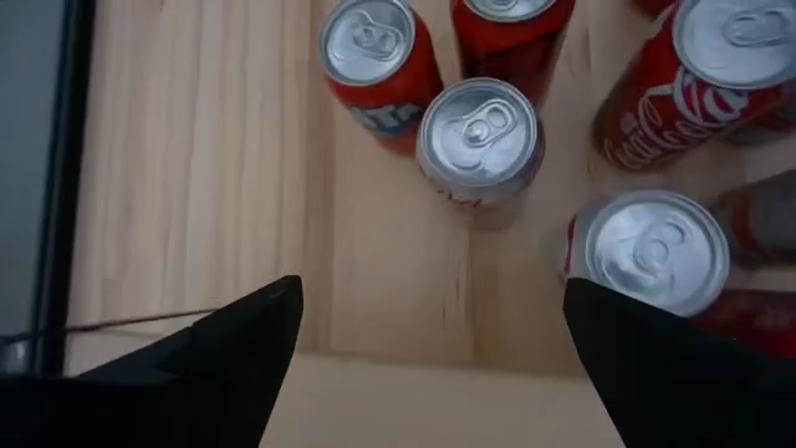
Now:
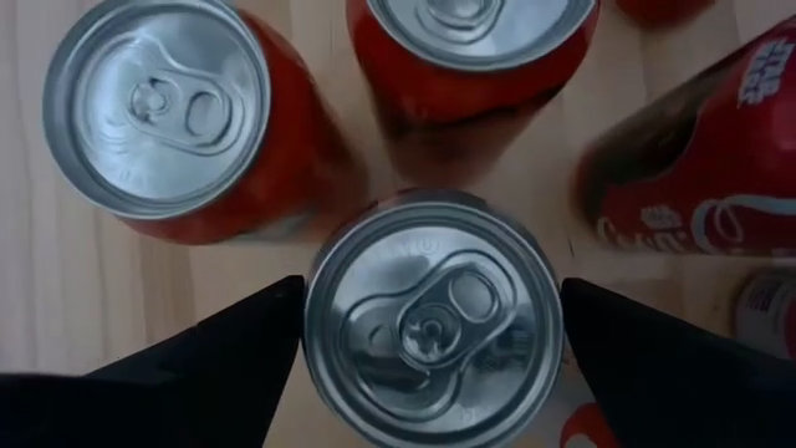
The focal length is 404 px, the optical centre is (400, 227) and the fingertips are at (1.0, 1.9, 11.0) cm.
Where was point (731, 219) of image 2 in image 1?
[651, 106]
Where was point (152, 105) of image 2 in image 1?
[363, 39]
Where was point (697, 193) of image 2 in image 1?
[636, 96]
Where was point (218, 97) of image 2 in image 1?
[392, 37]
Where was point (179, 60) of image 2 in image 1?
[377, 21]
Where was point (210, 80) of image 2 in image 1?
[390, 29]
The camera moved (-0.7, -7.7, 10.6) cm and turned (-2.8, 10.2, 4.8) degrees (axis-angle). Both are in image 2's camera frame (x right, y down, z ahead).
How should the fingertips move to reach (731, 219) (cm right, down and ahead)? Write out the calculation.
In image 1: (651, 106)
Lens distortion: small
Corrected for the turn = (651, 106) rotated by (2.8, -10.2, -4.8) degrees = (553, 79)
Parallax in x = 553 − 731 = -178 px
Pixels from centre = 553 − 400 = 153 px
Depth = (focal length × move right − pixels from centre × move ahead) ÷ parallax = (404 × (-0.7) − 153 × 10.6) ÷ (-178) = (-282.8 − 1621.8) ÷ (-178) = -1904.6 ÷ (-178) = 10.7 cm
Right of the camera = (x − centre x) × depth ÷ focal length = (731 − 400) × 10.7 ÷ 404 = 8.8 cm
Down from the camera = (y − centre y) × depth ÷ focal length = (219 − 227) × 10.7 ÷ 404 = -0.2 cm
Offset = (right, down, depth) − fingertips = (8.8, -0.2, 10.7) − (1.0, 1.9, 11.0) = (7.8, -2.1, -0.3) cm
Would the fingertips close on that exact spot? no
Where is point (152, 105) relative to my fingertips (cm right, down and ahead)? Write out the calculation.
In image 1: (363, 39)
Lens distortion: small
Corrected for the turn = (363, 39) rotated by (2.8, -10.2, -4.8) degrees = (269, 14)
Parallax in x = 269 − 152 = 117 px
Pixels from centre = 269 − 400 = -131 px
Depth = (focal length × move right − pixels from centre × move ahead) ÷ parallax = (404 × (-0.7) − (-131) × 10.6) ÷ 117 = (-282.8 − (-1388.6)) ÷ 117 = 1105.8 ÷ 117 = 9.5 cm
Right of the camera = (x − centre x) × depth ÷ focal length = (152 − 400) × 9.5 ÷ 404 = -5.8 cm
Down from the camera = (y − centre y) × depth ÷ focal length = (105 − 227) × 9.5 ÷ 404 = -2.9 cm
Offset = (right, down, depth) − fingertips = (-5.8, -2.9, 9.5) − (1.0, 1.9, 11.0) = (-6.8, -4.8, -1.5) cm
Would the fingertips close on that exact spot? no
